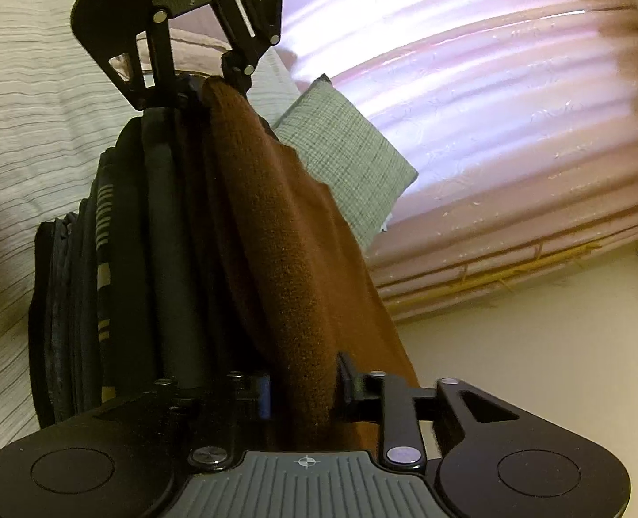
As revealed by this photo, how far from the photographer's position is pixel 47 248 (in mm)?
316

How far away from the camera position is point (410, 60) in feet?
4.78

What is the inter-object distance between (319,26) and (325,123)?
48.13 inches

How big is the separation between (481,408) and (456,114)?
5.852 feet

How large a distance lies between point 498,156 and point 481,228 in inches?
17.16

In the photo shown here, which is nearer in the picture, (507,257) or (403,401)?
(403,401)

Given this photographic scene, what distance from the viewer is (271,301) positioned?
0.11 meters

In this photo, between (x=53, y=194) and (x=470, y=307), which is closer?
(x=53, y=194)

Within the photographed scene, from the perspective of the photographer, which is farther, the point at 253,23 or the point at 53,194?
the point at 53,194

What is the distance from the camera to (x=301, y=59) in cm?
165.4

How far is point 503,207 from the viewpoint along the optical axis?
4.285ft

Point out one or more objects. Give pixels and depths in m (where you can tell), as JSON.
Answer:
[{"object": "grey checked pillow", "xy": [343, 151], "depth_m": 0.804}, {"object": "brown knit garment", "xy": [289, 239]}, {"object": "pale striped bed sheet", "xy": [6, 151]}]

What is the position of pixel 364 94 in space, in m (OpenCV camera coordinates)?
(0.260, -0.913, 1.633)

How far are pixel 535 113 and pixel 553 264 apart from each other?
797mm

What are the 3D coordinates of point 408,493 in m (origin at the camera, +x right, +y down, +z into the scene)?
(0.016, 0.039, 0.043)

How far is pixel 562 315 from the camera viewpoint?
118.9cm

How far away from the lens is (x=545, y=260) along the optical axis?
125.4 centimetres

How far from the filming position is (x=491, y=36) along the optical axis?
4.034ft
